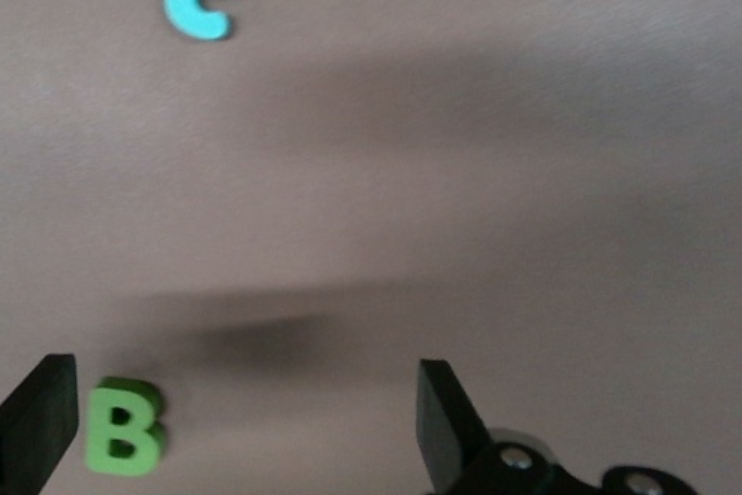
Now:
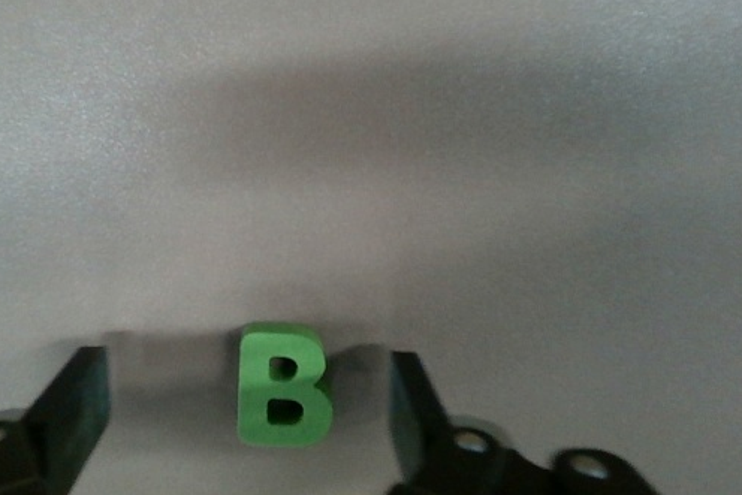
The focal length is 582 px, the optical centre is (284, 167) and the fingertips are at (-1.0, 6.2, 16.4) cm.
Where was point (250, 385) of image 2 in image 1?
[96, 427]
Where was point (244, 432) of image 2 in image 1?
[92, 462]
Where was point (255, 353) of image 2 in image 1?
[99, 403]
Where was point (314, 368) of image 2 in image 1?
[145, 418]
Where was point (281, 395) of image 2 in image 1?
[119, 436]
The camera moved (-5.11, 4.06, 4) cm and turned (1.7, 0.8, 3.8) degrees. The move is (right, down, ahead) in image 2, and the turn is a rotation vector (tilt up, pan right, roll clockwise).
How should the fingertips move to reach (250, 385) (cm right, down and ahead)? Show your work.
In image 1: (96, 427)
Lens distortion: small
With the camera's turn undone = (96, 427) rotated by (-1.7, -0.8, -3.8) degrees = (103, 462)
Parallax in x = 103 - 250 = -147 px
Pixels from centre = 103 - 284 = -181 px
Depth = (focal length × move right - pixels from centre × move ahead) / parallax = (582 × (-5.11) - (-181) × 4) / (-147) = (-2974.02 - (-724)) / (-147) = -2250.02 / (-147) = 15.3 cm
Right of the camera = (x - centre x) × depth / focal length = (250 - 284) × 15.3 / 582 = -0.9 cm
Down from the camera = (y - centre y) × depth / focal length = (385 - 167) × 15.3 / 582 = 5.7 cm
Offset = (right, down, depth) - fingertips = (-0.9, 5.7, 15.3) - (-1.0, 6.2, 16.4) = (0.1, -0.5, -1.1) cm
Would the fingertips close on that exact spot? yes
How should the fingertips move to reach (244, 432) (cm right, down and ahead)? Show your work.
In image 1: (92, 462)
Lens distortion: small
With the camera's turn undone = (92, 462) rotated by (-1.7, -0.8, -3.8) degrees = (101, 498)
Parallax in x = 101 - 244 = -143 px
Pixels from centre = 101 - 284 = -183 px
Depth = (focal length × move right - pixels from centre × move ahead) / parallax = (582 × (-5.11) - (-183) × 4) / (-143) = (-2974.02 - (-732)) / (-143) = -2242.02 / (-143) = 15.7 cm
Right of the camera = (x - centre x) × depth / focal length = (244 - 284) × 15.7 / 582 = -1.1 cm
Down from the camera = (y - centre y) × depth / focal length = (432 - 167) × 15.7 / 582 = 7.1 cm
Offset = (right, down, depth) - fingertips = (-1.1, 7.1, 15.7) - (-1.0, 6.2, 16.4) = (-0.1, 0.9, -0.7) cm
Would the fingertips close on that exact spot? yes
